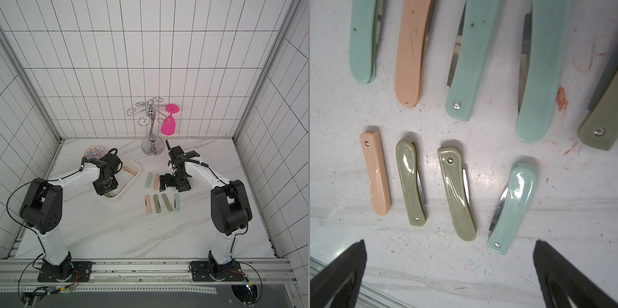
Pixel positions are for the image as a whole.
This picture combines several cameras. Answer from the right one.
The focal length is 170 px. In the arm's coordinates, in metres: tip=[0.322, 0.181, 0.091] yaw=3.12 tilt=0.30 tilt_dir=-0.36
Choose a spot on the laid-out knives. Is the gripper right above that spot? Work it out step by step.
Laid-out knives: at (460, 191)
Where the gripper would land: (472, 180)
Error right in the image ≈ -0.011 m
Error up in the image ≈ -0.008 m
Image right, in the arm's axes = (cos(yaw), sin(yaw)) = (cos(3.12), sin(3.12)) = (-1.000, 0.022)
Image up, in the arm's axes = (-sin(yaw), cos(yaw)) = (-0.022, -1.000)
Move = error right × image right + error up × image up = -0.011 × (-1.000, 0.022) + (-0.008) × (-0.022, -1.000) = (0.011, 0.008) m
Goal = tip + move = (0.322, 0.181) + (0.011, 0.008) = (0.333, 0.189) m
Length of the move = √(0.011² + 0.008²) = 0.014 m
Lined up (within 0.02 m)? 0.014 < 0.02, so yes
